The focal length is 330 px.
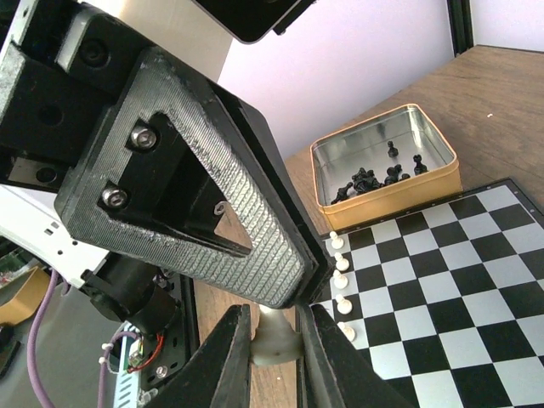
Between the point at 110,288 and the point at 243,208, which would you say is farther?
the point at 110,288

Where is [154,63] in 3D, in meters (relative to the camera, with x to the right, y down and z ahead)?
(-0.033, -0.040, 0.094)

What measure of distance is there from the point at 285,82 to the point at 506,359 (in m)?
0.581

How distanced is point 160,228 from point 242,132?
1.65 inches

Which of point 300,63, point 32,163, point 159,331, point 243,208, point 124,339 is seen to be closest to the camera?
point 243,208

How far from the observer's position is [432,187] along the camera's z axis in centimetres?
40.9

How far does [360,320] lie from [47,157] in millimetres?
322

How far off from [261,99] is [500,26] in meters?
0.486

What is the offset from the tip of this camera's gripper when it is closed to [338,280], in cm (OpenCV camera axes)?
(7.9, 5.6, 29.5)

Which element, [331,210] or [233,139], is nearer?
[233,139]

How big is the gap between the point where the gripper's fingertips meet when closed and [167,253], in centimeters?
3.7

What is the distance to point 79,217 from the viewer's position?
103mm

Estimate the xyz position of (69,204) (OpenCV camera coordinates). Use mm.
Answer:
(-65, 0, 106)

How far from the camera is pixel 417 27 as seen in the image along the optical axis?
2.294 ft

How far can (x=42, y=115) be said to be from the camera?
98 mm

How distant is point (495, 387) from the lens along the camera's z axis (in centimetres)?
25.6

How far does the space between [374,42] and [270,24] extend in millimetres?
662

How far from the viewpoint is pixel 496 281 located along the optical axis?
311mm

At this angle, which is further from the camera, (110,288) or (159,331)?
(159,331)

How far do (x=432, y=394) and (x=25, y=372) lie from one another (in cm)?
66.0

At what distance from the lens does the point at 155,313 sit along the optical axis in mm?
456

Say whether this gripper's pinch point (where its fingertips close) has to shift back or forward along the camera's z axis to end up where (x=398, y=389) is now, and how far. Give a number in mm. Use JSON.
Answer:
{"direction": "forward", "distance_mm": 189}

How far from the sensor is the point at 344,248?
0.425 m

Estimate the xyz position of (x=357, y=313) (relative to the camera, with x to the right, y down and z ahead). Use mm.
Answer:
(93, 117, 353)

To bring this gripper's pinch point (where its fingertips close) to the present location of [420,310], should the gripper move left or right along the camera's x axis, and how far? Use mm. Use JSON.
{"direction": "right", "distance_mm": 146}

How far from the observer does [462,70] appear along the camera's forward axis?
0.635m

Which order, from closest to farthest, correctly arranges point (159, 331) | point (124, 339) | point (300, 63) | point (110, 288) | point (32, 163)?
point (32, 163), point (110, 288), point (159, 331), point (124, 339), point (300, 63)
